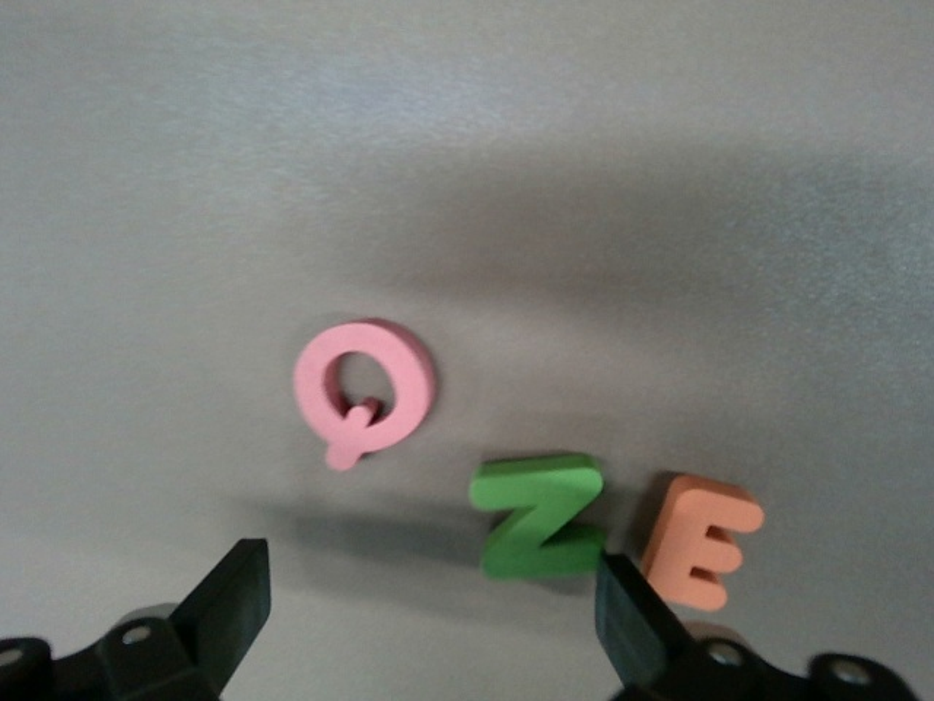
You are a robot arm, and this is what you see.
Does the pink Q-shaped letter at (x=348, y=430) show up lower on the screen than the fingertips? No.
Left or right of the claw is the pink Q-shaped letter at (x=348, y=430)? That's left.
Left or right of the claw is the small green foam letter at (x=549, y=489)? That's right.
